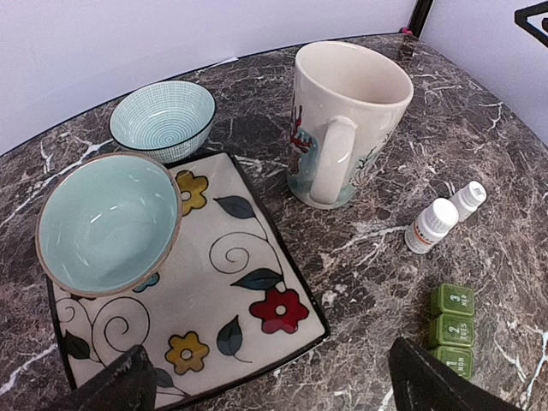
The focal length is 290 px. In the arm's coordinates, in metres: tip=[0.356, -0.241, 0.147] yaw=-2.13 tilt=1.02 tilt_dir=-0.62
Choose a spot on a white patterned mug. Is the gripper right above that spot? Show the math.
White patterned mug: at (347, 141)
Spot straight below the gripper: (258, 373)
Offset right in the picture: about 0.048 m
Offset up in the picture: about 0.121 m
Picture right, in the arm's axes = (cos(yaw), sin(yaw)) = (cos(-2.13), sin(-2.13)) = (-0.531, -0.848)
Picture up, in the arm's axes = (-sin(yaw), cos(yaw)) = (0.848, -0.531)
Move = offset right * picture right + offset up * picture up = 0.048 * (-0.531, -0.848) + 0.121 * (0.848, -0.531) = (0.077, -0.105) m
Goal = tip + move = (0.356, -0.241) + (0.077, -0.105) = (0.433, -0.346) m
Distance to move = sqrt(0.077^2 + (-0.105)^2) = 0.130 m
Lined up (within 0.02 m)? 0.130 >= 0.02, so no
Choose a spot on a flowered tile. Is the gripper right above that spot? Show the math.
Flowered tile: at (229, 297)
Spot straight below the gripper: (258, 373)
Offset right in the picture: about -0.023 m
Offset up in the picture: about 0.061 m
Picture right, in the arm's axes = (cos(yaw), sin(yaw)) = (cos(-2.13), sin(-2.13)) = (-0.531, -0.848)
Picture up, in the arm's axes = (-sin(yaw), cos(yaw)) = (0.848, -0.531)
Move = offset right * picture right + offset up * picture up = -0.023 * (-0.531, -0.848) + 0.061 * (0.848, -0.531) = (0.064, -0.013) m
Goal = tip + move = (0.356, -0.241) + (0.064, -0.013) = (0.420, -0.254) m
Distance to move = sqrt(0.064^2 + (-0.013)^2) = 0.065 m
Lined up (within 0.02 m)? 0.065 >= 0.02, so no
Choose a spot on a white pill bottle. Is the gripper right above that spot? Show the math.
White pill bottle: at (432, 224)
Spot straight below the gripper: (258, 373)
Offset right in the picture: about 0.153 m
Offset up in the picture: about 0.110 m
Picture right, in the arm's axes = (cos(yaw), sin(yaw)) = (cos(-2.13), sin(-2.13)) = (-0.531, -0.848)
Picture up, in the arm's axes = (-sin(yaw), cos(yaw)) = (0.848, -0.531)
Move = offset right * picture right + offset up * picture up = 0.153 * (-0.531, -0.848) + 0.110 * (0.848, -0.531) = (0.012, -0.188) m
Goal = tip + move = (0.356, -0.241) + (0.012, -0.188) = (0.368, -0.429) m
Distance to move = sqrt(0.012^2 + (-0.188)^2) = 0.188 m
Lined up (within 0.02 m)? 0.188 >= 0.02, so no
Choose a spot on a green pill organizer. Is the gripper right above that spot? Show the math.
Green pill organizer: at (451, 299)
Spot straight below the gripper: (258, 373)
Offset right in the picture: about 0.171 m
Offset up in the picture: about 0.047 m
Picture right, in the arm's axes = (cos(yaw), sin(yaw)) = (cos(-2.13), sin(-2.13)) = (-0.531, -0.848)
Picture up, in the arm's axes = (-sin(yaw), cos(yaw)) = (0.848, -0.531)
Move = offset right * picture right + offset up * picture up = 0.171 * (-0.531, -0.848) + 0.047 * (0.848, -0.531) = (-0.051, -0.170) m
Goal = tip + move = (0.356, -0.241) + (-0.051, -0.170) = (0.305, -0.411) m
Distance to move = sqrt((-0.051)^2 + (-0.170)^2) = 0.177 m
Lined up (within 0.02 m)? 0.177 >= 0.02, so no
